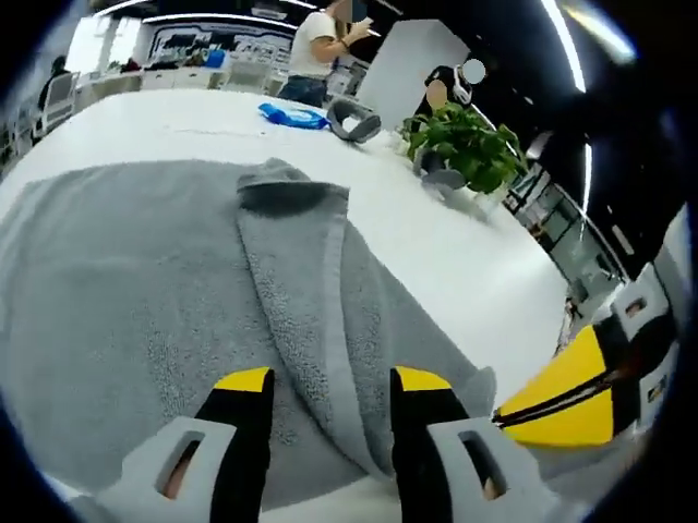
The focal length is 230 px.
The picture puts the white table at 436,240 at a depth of 34.2 centimetres.
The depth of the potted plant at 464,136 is 48.7 centimetres.
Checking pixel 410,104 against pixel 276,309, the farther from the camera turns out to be pixel 410,104.
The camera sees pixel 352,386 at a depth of 12.6 centimetres.
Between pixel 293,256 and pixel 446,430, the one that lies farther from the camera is pixel 293,256.
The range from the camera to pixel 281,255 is 18.0 centimetres.
